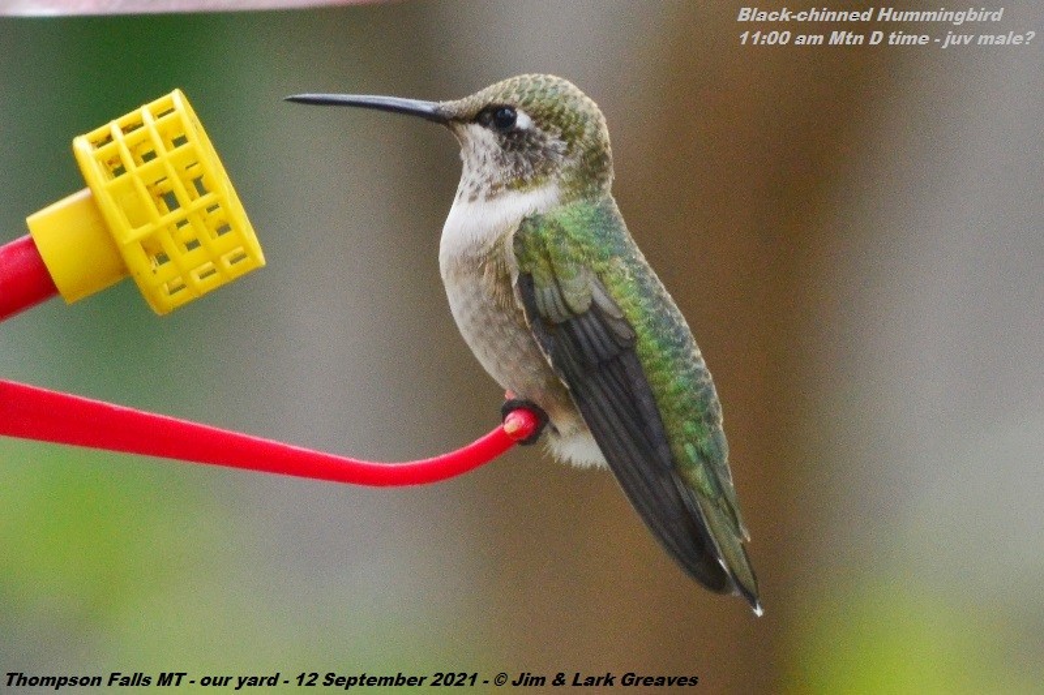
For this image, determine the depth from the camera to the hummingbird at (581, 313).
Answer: Maybe 24.9 cm.
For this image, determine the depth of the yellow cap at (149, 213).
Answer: Maybe 19.8 cm.
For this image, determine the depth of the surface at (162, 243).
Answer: Maybe 19.8 cm.
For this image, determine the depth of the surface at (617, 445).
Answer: Maybe 24.5 cm.
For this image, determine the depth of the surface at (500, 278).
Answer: Maybe 25.1 cm.
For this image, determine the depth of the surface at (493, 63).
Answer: Maybe 33.0 cm.
